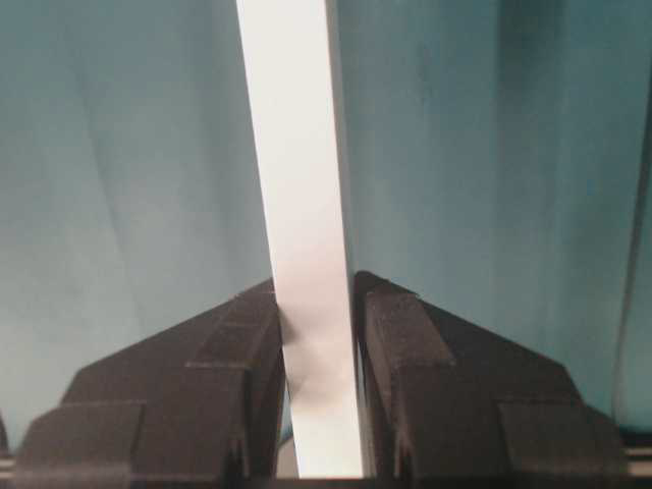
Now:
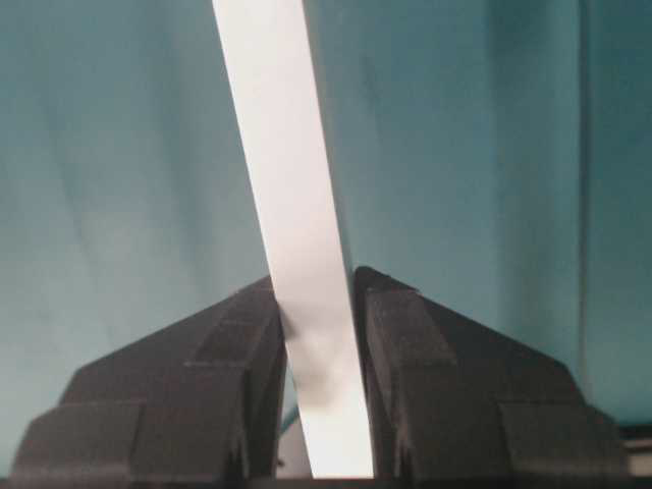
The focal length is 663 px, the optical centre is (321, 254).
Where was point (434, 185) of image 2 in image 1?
[484, 212]
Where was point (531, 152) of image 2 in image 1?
[586, 184]
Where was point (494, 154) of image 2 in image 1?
[548, 184]
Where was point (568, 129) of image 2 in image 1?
[626, 163]
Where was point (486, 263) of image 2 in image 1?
[531, 291]
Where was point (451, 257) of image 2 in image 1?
[496, 284]
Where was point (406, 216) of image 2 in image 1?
[454, 241]
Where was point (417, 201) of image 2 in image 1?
[466, 227]
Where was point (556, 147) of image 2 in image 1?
[612, 180]
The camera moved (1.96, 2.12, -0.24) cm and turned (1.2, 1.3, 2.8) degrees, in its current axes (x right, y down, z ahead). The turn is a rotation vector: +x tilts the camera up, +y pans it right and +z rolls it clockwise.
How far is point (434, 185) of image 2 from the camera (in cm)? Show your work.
Same point in image 1: (484, 212)
Lens distortion: small
Corrected for the turn = (484, 212) rotated by (-1.2, -1.3, -2.8) degrees = (466, 219)
Parallax in y = 219 − 185 = 34 px
Pixels from centre = 219 − 254 = -35 px
Depth = (focal length × move down − pixels from centre × move ahead) / parallax = (663 × 2.12 − (-35) × (-0.24)) / 34 = (1405.56 − 8.4) / 34 = 1397.16 / 34 = 41.1 cm
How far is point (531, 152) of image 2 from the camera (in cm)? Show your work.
Same point in image 1: (586, 184)
Lens distortion: small
Corrected for the turn = (586, 184) rotated by (-1.2, -1.3, -2.8) degrees = (565, 186)
Parallax in x = 565 − 531 = 34 px
Pixels from centre = 565 − 321 = 244 px
Depth = (focal length × move right − pixels from centre × move ahead) / parallax = (663 × 1.96 − 244 × (-0.24)) / 34 = (1299.48 − (-58.56)) / 34 = 1358.04 / 34 = 39.9 cm
